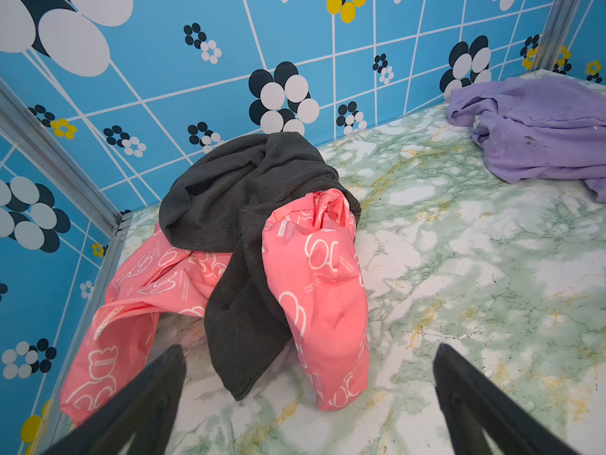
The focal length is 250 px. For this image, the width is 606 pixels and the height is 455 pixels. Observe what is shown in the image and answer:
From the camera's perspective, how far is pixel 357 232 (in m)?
0.424

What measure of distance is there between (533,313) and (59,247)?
74.4 centimetres

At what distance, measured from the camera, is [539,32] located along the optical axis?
636 millimetres

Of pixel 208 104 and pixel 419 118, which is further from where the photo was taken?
pixel 419 118

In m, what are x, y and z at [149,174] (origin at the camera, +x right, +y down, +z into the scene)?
(-0.355, -0.118, 0.591)

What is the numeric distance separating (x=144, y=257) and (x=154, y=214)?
0.762 ft

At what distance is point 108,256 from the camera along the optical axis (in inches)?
22.57

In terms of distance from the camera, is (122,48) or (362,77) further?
(362,77)

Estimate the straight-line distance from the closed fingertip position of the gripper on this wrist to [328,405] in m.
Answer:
0.202

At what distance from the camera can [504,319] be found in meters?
0.298

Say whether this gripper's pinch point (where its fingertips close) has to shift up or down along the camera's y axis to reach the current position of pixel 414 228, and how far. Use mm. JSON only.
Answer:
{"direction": "up", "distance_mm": 44}

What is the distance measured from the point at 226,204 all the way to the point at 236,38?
1.097 feet

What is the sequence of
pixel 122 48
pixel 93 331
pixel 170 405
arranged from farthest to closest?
1. pixel 122 48
2. pixel 93 331
3. pixel 170 405

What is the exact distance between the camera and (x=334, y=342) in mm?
214

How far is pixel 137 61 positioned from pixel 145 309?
44.3 centimetres

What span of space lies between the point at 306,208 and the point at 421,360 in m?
0.206

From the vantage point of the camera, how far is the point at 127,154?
0.552m

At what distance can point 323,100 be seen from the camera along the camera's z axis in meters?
0.599

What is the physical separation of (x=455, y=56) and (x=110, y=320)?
836 mm

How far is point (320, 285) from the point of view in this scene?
21.3 centimetres

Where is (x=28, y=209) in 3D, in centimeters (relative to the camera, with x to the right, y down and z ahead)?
(-47.3, -3.0, 44.6)

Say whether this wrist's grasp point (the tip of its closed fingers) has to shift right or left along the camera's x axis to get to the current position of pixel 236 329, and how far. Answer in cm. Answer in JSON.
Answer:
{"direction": "left", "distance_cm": 6.6}

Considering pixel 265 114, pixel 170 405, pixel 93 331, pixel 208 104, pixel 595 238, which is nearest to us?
pixel 170 405

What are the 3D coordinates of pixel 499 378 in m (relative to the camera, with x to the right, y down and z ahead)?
(0.201, 0.144, 0.266)

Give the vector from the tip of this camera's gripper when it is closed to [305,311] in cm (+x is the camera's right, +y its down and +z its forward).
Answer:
(0.2, 1.5, 10.3)

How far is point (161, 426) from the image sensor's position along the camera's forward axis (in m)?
0.086
